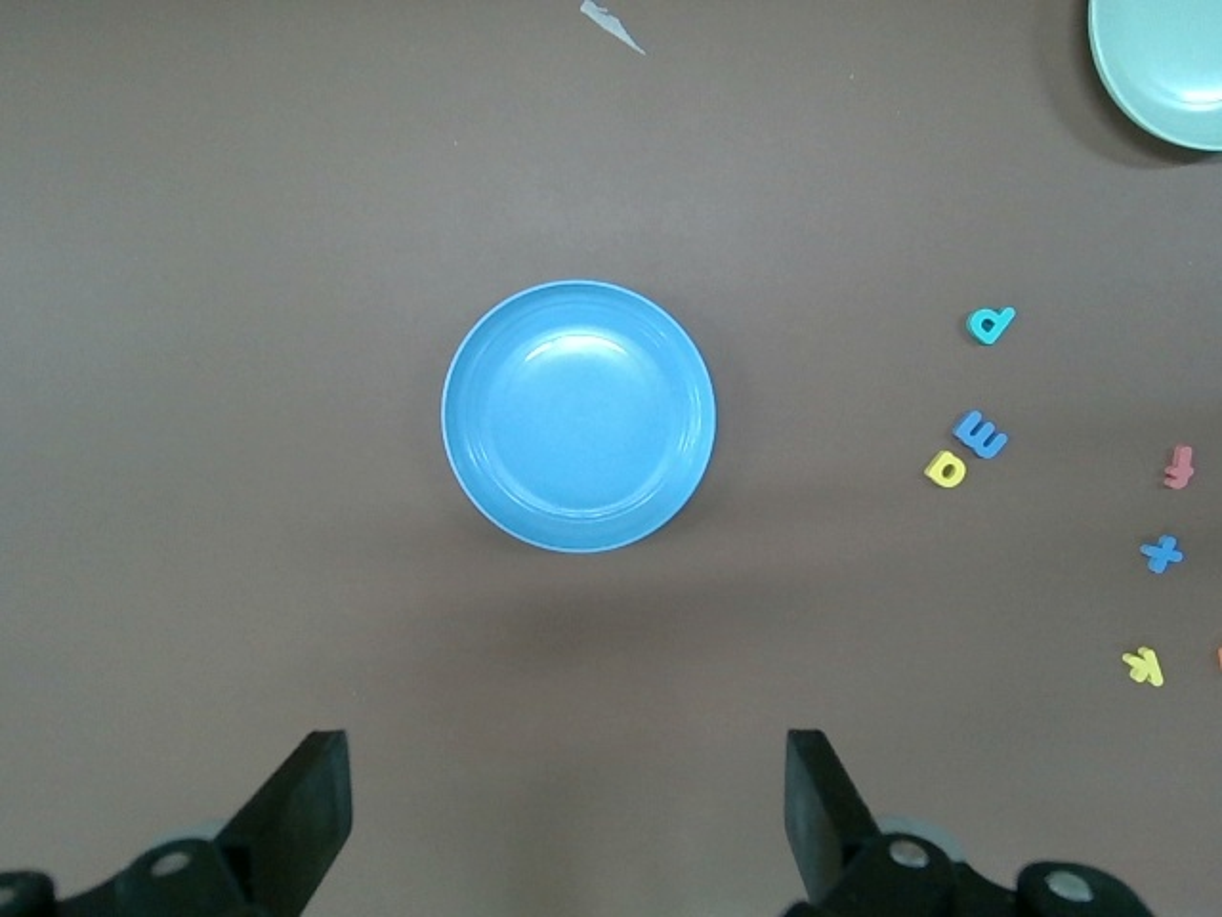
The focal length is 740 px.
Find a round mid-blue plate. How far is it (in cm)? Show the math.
Position in the image: (579, 411)
Endpoints: (442, 416), (715, 416)
Span in pixels = 715 - 442 = 273 px
Actual span ≈ 19.7 cm
Distance from the camera = focal length * actual span / span in pixels = 740 * 19.7 / 273 = 53.4 cm
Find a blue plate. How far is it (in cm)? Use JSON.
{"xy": [1156, 48], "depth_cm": 51.1}
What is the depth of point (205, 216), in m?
0.53
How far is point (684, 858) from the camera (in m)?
0.62
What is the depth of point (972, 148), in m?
0.53
